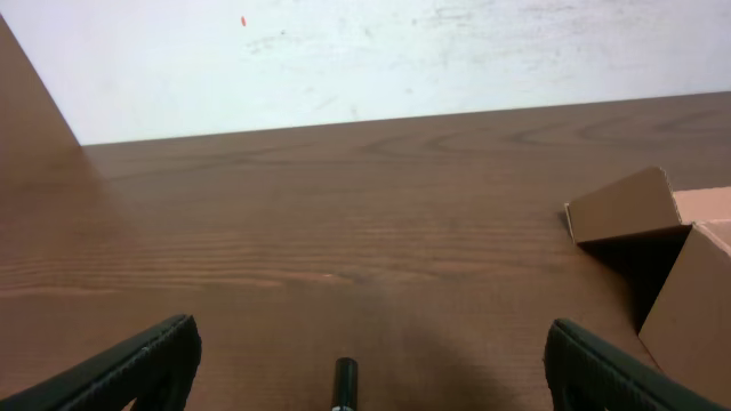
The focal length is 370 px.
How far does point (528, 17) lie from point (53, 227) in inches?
26.04

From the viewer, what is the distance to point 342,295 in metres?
0.31

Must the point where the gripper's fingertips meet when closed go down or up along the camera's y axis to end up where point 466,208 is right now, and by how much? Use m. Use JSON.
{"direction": "up", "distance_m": 0.032}

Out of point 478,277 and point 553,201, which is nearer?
point 478,277

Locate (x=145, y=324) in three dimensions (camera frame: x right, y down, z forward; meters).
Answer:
(-0.187, 0.099, 0.307)

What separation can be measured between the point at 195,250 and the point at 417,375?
0.26 meters

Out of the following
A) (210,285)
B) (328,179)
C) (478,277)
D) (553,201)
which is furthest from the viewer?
(328,179)

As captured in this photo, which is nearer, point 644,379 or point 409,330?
point 644,379

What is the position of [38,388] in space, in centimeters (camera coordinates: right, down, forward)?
(-5.3, 2.9, 5.9)

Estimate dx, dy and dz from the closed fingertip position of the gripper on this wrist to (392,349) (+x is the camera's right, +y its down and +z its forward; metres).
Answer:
(0.018, 0.070, 0.171)

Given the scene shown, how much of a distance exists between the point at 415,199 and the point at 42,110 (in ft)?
2.03

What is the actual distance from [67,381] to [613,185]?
306mm

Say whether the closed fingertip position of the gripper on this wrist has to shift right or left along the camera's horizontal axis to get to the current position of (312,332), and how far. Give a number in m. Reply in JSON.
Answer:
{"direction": "left", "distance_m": 0.042}

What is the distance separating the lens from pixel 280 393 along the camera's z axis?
0.25m

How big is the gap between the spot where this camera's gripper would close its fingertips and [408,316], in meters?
0.20

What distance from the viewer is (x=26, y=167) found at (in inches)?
22.54

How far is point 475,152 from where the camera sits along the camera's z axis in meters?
0.48

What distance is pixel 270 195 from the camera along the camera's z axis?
0.45 m

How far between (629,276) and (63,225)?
1.981 ft

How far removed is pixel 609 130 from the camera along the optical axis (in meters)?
0.49

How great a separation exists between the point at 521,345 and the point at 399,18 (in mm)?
433

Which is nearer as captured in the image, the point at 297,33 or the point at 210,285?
the point at 210,285

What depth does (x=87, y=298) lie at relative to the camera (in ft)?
1.12

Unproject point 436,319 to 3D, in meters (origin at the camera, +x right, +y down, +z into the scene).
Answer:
(0.052, 0.086, 0.283)

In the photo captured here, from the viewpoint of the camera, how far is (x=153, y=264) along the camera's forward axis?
36.9 cm

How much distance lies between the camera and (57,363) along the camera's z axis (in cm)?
28.4

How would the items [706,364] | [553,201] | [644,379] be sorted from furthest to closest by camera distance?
1. [553,201]
2. [706,364]
3. [644,379]
